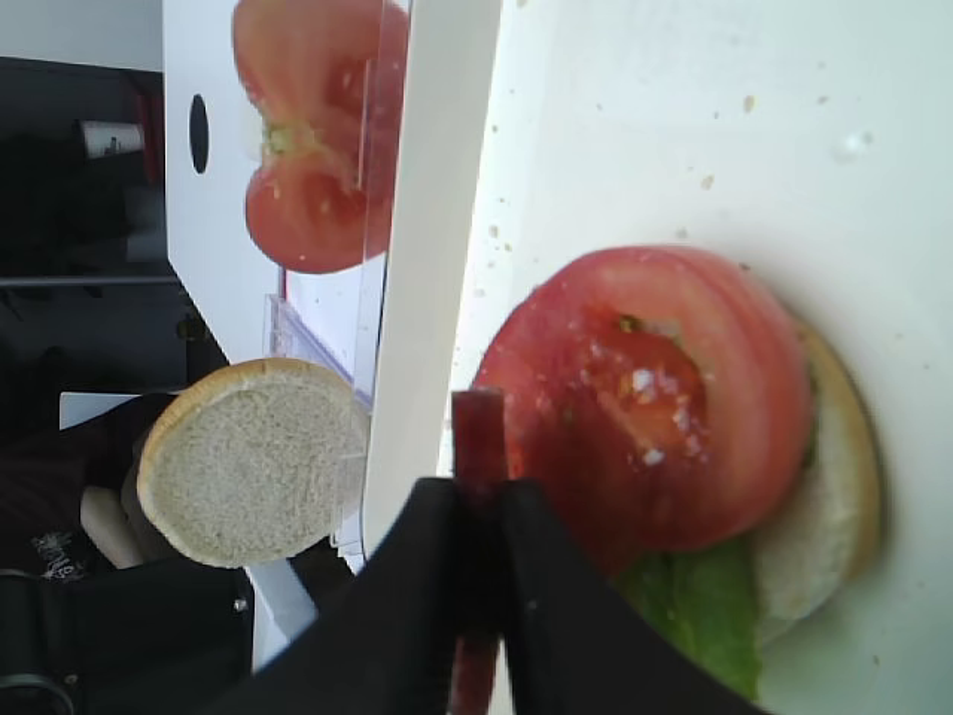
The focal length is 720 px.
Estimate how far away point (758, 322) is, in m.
0.12
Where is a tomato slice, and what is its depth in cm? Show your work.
Position in the image: (649, 371)
Edges: (596, 253), (707, 546)
Size in the image = sqrt((707 - 596)^2 + (546 - 253)^2) = 313 px
True size: about 5.8 cm
Depth = focal length * true size / size in the image = 720 * 5.8 / 313 = 13.3 cm
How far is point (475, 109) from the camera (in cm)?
21.8
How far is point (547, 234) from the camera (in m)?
0.20
